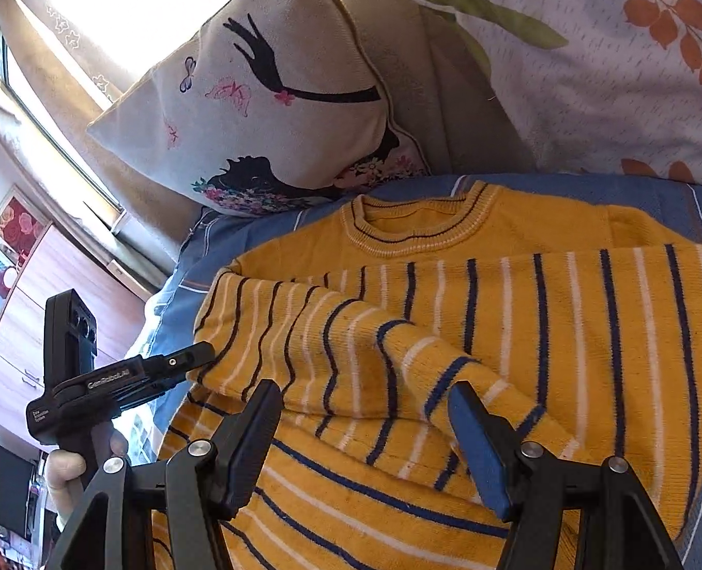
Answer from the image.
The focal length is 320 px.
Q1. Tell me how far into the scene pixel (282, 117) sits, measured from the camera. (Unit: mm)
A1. 221 millimeters

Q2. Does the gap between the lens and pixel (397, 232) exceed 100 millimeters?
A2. Yes

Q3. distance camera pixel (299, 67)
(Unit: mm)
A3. 176 millimeters

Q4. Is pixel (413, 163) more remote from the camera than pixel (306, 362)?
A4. Yes

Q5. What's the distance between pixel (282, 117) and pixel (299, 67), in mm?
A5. 51 millimeters

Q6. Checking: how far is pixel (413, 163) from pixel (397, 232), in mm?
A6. 107 millimeters

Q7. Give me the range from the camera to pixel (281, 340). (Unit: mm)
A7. 218 millimeters

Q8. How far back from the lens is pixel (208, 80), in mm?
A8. 188 millimeters

